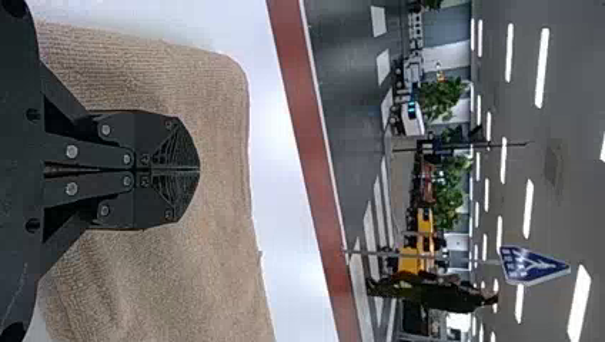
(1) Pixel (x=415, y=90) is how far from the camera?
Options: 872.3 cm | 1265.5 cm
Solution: 872.3 cm
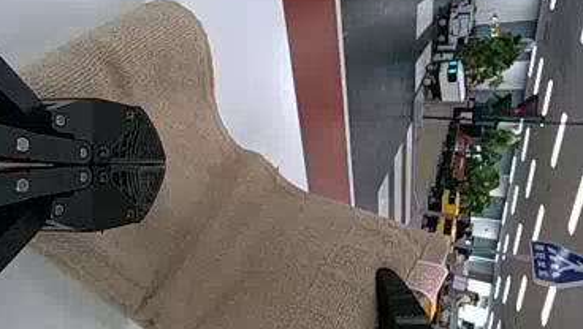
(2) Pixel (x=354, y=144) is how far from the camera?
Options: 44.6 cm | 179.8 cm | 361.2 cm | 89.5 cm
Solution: 361.2 cm
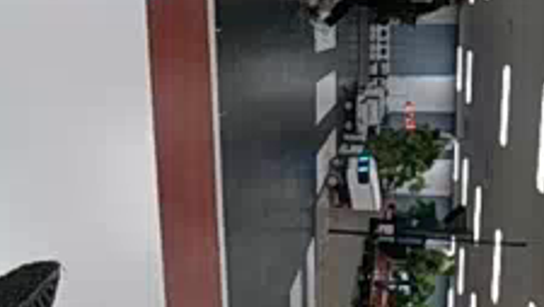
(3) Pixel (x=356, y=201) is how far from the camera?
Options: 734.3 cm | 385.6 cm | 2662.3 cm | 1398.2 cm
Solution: 734.3 cm
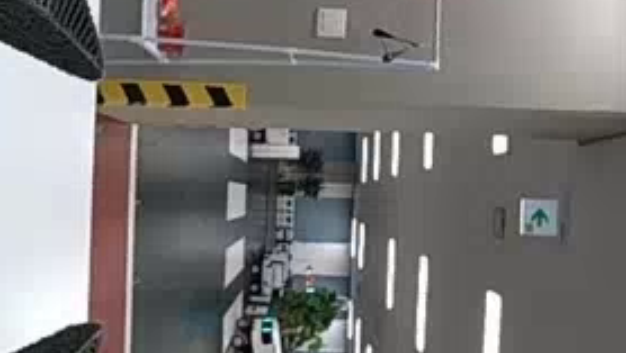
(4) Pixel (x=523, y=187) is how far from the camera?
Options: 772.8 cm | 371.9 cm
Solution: 371.9 cm
